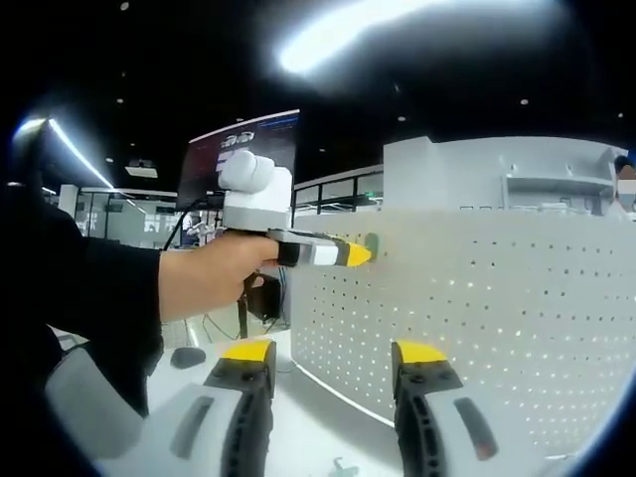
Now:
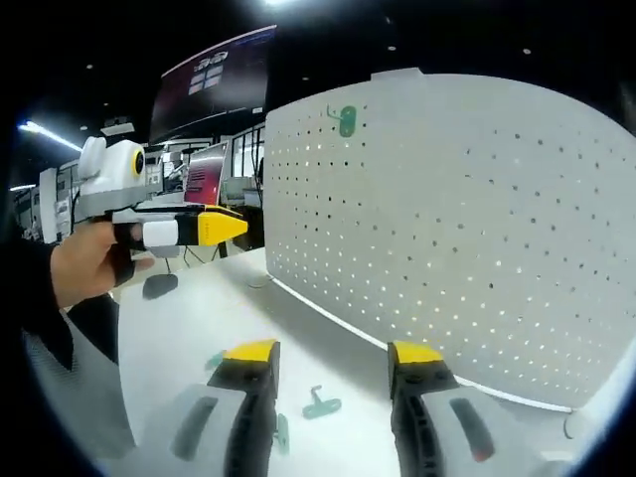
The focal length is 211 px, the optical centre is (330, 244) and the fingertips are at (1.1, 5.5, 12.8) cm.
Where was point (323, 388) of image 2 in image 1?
[344, 459]
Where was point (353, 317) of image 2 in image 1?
[372, 397]
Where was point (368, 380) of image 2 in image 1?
[385, 454]
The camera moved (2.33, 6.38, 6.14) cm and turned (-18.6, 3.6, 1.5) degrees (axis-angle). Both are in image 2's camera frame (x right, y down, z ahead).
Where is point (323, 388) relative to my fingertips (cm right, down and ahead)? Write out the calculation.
In image 1: (344, 459)
Lens distortion: too large to triangulate
Depth ≈ 21.7 cm
Right of the camera ≈ -0.9 cm
Down from the camera ≈ 18.0 cm
From the fingertips = (right, down, depth) - fingertips = (-0.9, 18.0, 21.7) - (1.1, 5.5, 12.8) = (-2.0, 12.5, 8.9) cm
Between the fingers? no
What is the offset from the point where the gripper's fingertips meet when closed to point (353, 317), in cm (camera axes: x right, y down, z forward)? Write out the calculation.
In image 1: (372, 397)
Lens distortion: too large to triangulate
Depth ≈ 31.6 cm
Right of the camera ≈ 3.6 cm
Down from the camera ≈ 11.5 cm
From the fingertips = (right, down, depth) - fingertips = (3.6, 11.5, 31.6) - (1.1, 5.5, 12.8) = (2.5, 6.0, 18.8) cm
Between the fingers? no
